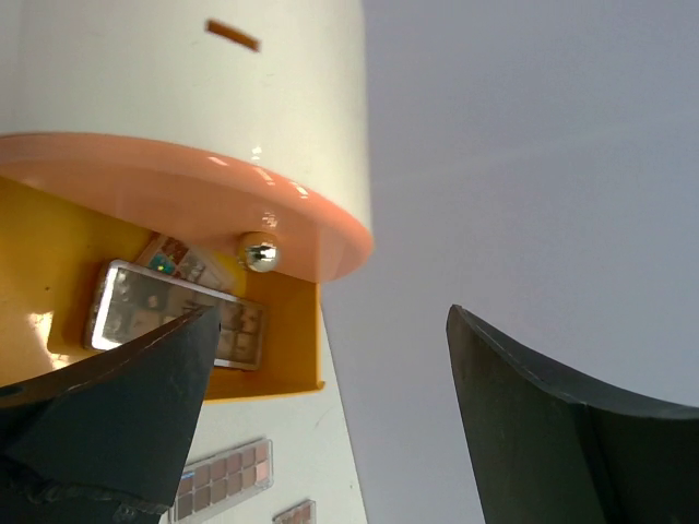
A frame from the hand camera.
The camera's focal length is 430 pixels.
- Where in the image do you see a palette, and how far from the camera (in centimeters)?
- (153, 300), 25.9 cm
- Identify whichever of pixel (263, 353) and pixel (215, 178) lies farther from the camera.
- Pixel (263, 353).
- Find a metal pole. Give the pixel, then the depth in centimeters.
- Not in this picture.
